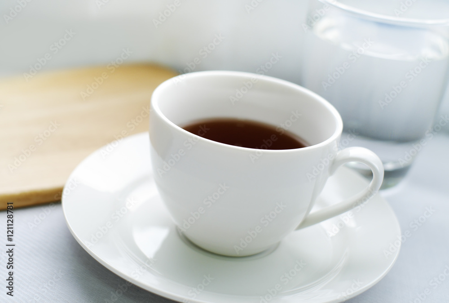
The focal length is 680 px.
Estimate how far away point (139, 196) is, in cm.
34.3
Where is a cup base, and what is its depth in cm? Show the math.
Location: (224, 256)
Edge pixels: (181, 239), (269, 254)
Size in pixels = √((269 - 181)² + (254 - 239)²) = 89 px
Real size ≈ 4.1 cm
Distance from the camera = focal length × real size / size in pixels = 680 × 4.1 / 89 = 31.3 cm
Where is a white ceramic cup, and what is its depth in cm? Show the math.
Location: (246, 175)
Edge pixels: (151, 141), (377, 188)
Size in pixels = √((377 - 151)² + (188 - 141)²) = 231 px
Real size ≈ 10.1 cm
Distance from the camera = focal length × real size / size in pixels = 680 × 10.1 / 231 = 29.7 cm
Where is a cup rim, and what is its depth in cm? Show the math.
Location: (248, 75)
Edge pixels: (151, 95), (341, 121)
Size in pixels = √((341 - 151)² + (121 - 95)²) = 192 px
Real size ≈ 9.0 cm
Distance from the camera = focal length × real size / size in pixels = 680 × 9.0 / 192 = 31.9 cm
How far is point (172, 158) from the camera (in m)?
0.289
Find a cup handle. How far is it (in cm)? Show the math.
Location: (363, 194)
Edge pixels: (299, 229), (374, 153)
Size in pixels = √((374 - 299)² + (229 - 153)²) = 107 px
Real size ≈ 4.8 cm
Distance from the camera = focal length × real size / size in pixels = 680 × 4.8 / 107 = 30.5 cm
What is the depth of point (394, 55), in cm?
36.7
